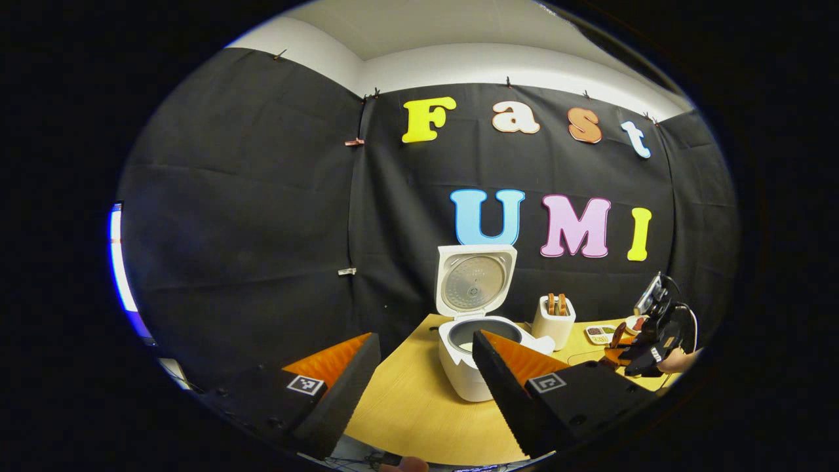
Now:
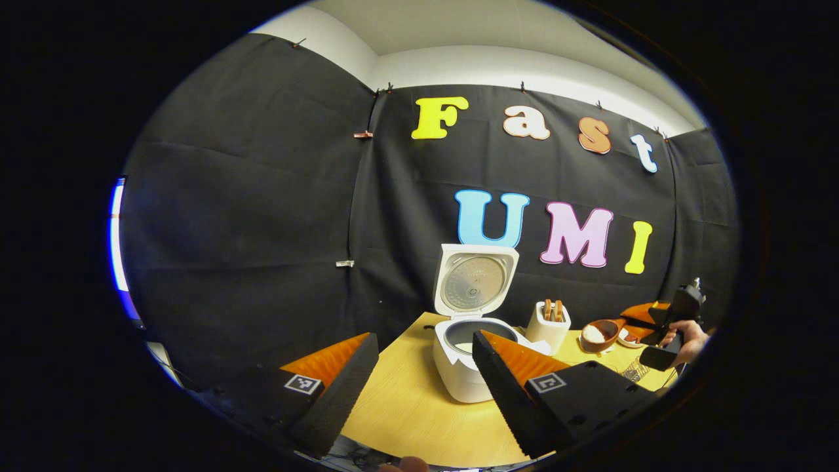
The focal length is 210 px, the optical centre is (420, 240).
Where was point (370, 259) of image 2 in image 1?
[371, 265]
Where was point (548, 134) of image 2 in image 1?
[538, 127]
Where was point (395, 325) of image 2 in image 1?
[401, 328]
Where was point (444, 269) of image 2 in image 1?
[442, 271]
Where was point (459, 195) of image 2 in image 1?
[454, 196]
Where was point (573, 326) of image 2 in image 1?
[579, 319]
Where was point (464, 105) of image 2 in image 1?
[451, 105]
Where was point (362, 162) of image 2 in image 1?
[355, 170]
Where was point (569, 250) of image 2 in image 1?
[569, 242]
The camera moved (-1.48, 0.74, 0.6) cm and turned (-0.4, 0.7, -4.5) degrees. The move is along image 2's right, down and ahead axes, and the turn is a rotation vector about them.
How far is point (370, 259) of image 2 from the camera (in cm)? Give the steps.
In image 1: (371, 265)
Lens distortion: small
Without the rotation = (371, 265) rotated by (0.4, -0.7, 4.5) degrees = (367, 260)
Parallax in x = 367 − 370 = -3 px, too small to triangulate
Estimated depth ≈ 102.2 cm
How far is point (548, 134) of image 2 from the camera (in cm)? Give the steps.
In image 1: (538, 127)
Lens distortion: too large to triangulate
Estimated depth ≈ 73.6 cm
